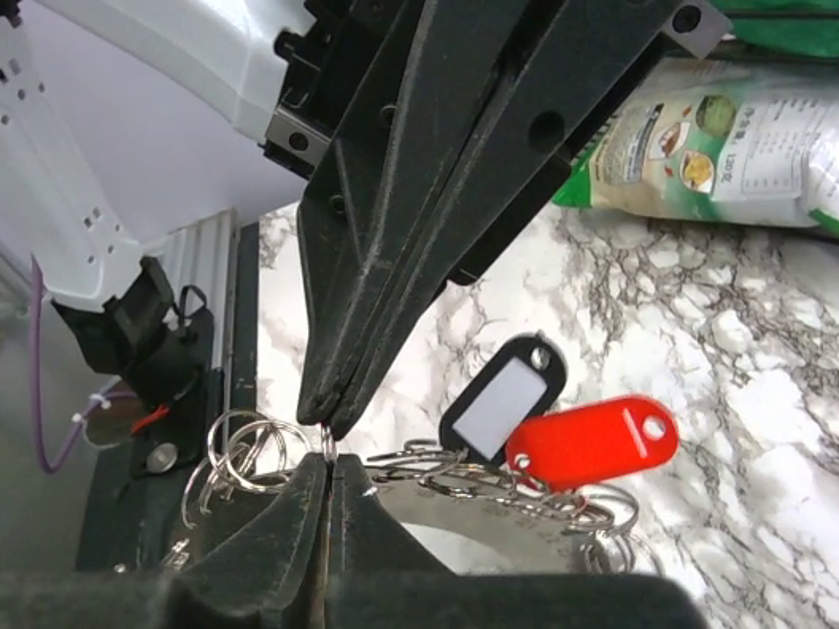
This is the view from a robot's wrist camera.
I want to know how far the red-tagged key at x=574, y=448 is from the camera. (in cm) 17.5 centimeters
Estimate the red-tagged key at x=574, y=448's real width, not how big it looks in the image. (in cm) 2.1 centimeters
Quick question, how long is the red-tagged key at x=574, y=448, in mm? 47 millimeters
